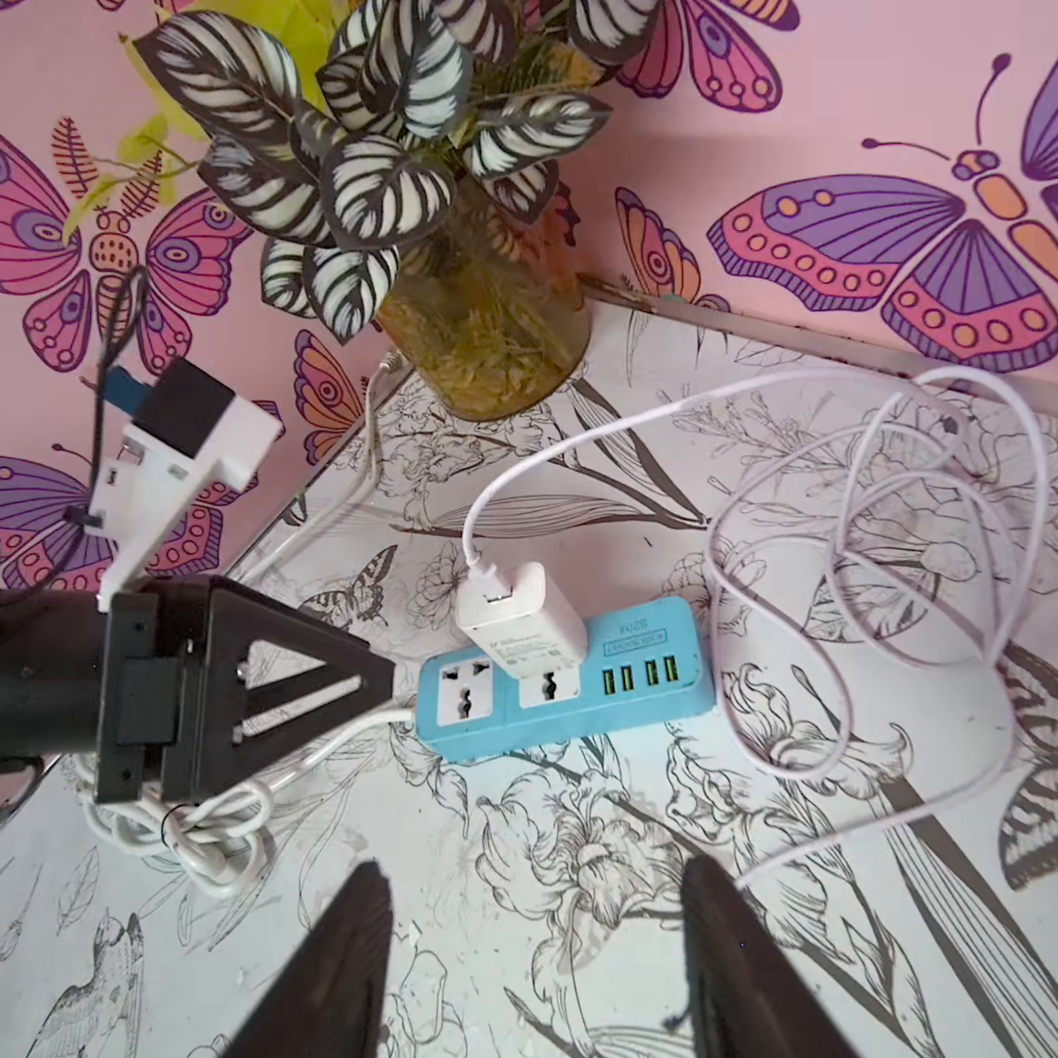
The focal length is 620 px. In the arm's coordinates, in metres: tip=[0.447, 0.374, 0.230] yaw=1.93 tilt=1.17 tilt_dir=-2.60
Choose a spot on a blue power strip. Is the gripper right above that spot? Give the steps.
Blue power strip: pixel (643, 680)
Where the gripper would land: (746, 1007)
Offset right in the image ≈ -0.020 m
Offset up in the image ≈ 0.121 m
Image right, in the arm's axes = (cos(yaw), sin(yaw)) = (cos(1.93), sin(1.93)) = (-0.352, 0.936)
Image up, in the arm's axes = (-sin(yaw), cos(yaw)) = (-0.936, -0.352)
Move = offset right * image right + offset up * image up = -0.020 * (-0.352, 0.936) + 0.121 * (-0.936, -0.352) = (-0.106, -0.061) m
Goal = tip + move = (0.447, 0.374) + (-0.106, -0.061) = (0.341, 0.313) m
Distance to move = sqrt((-0.106)^2 + (-0.061)^2) = 0.122 m
Lined up (within 0.02 m)? 0.122 >= 0.02, so no
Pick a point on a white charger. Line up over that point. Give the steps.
White charger: pixel (520, 619)
Where the gripper would land: (746, 1007)
Offset right in the image ≈ -0.060 m
Offset up in the image ≈ 0.130 m
Image right, in the arm's axes = (cos(yaw), sin(yaw)) = (cos(1.93), sin(1.93)) = (-0.352, 0.936)
Image up, in the arm's axes = (-sin(yaw), cos(yaw)) = (-0.936, -0.352)
Move = offset right * image right + offset up * image up = -0.060 * (-0.352, 0.936) + 0.130 * (-0.936, -0.352) = (-0.101, -0.102) m
Goal = tip + move = (0.447, 0.374) + (-0.101, -0.102) = (0.346, 0.272) m
Distance to move = sqrt((-0.101)^2 + (-0.102)^2) = 0.144 m
Lined up before moving (within 0.02 m)? 0.144 >= 0.02, so no
